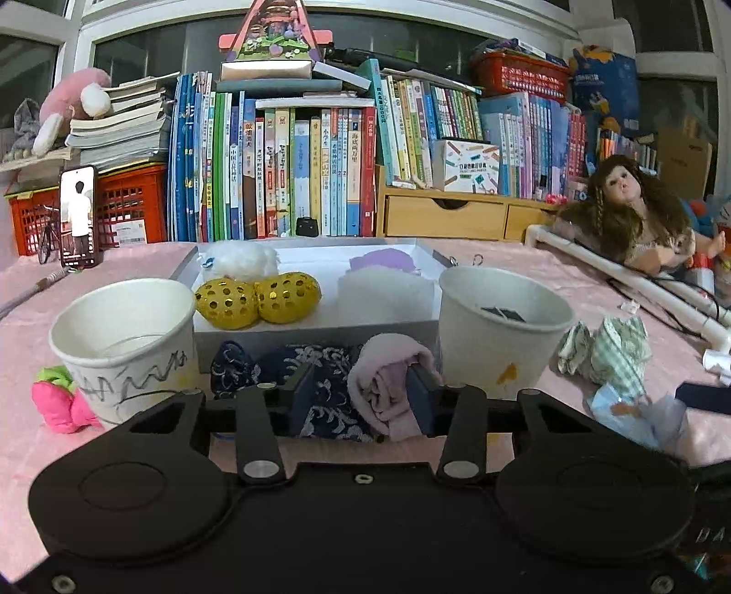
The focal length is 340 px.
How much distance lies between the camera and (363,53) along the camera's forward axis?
1.756 ft

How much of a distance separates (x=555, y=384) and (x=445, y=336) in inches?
5.48

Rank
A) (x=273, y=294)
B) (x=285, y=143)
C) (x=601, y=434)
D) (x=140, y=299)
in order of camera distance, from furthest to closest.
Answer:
(x=285, y=143)
(x=273, y=294)
(x=140, y=299)
(x=601, y=434)

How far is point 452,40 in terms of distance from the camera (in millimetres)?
710

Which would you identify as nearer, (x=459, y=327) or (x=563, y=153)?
(x=459, y=327)

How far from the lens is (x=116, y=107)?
415mm

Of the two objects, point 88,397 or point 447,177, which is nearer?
point 88,397

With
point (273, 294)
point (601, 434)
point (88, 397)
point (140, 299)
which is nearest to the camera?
point (601, 434)

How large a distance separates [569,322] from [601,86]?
785 mm

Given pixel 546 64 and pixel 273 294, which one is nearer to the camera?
pixel 273 294

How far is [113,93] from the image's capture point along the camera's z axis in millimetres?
401

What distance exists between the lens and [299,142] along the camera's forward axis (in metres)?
0.560

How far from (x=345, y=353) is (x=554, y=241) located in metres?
0.500

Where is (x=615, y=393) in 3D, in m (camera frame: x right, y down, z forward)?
(0.183, 0.077, 0.190)

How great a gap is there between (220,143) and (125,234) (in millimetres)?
229

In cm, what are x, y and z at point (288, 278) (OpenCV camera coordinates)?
(-6.0, -0.8, 26.9)

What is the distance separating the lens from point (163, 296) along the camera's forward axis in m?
0.154

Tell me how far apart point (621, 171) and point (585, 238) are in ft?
0.467

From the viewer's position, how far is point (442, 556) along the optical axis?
3.8cm

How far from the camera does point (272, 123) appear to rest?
52.3 cm

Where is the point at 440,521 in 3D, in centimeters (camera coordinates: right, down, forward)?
(1.3, 3.9, 4.6)

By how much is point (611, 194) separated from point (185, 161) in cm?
71.1

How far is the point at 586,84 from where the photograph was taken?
58.7cm
